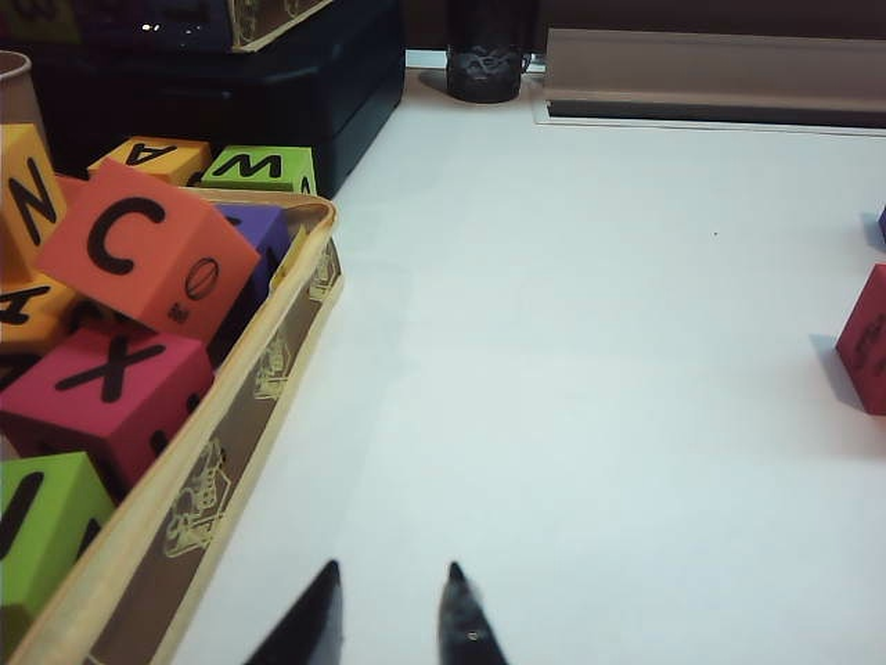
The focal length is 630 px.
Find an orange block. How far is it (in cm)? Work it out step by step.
Location: (140, 243)
Edges: (120, 310), (186, 189)
Apparent span = √((186 − 120)² + (310 − 189)²) = 138 px
Actual span ≈ 5.1 cm
Distance from the camera = focal length × actual span ÷ apparent span = 630 × 5.1 ÷ 138 = 23.3 cm
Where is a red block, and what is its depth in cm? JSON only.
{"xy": [112, 394], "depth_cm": 21.2}
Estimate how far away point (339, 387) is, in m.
0.296
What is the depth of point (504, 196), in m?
0.456
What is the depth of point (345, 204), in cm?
44.1
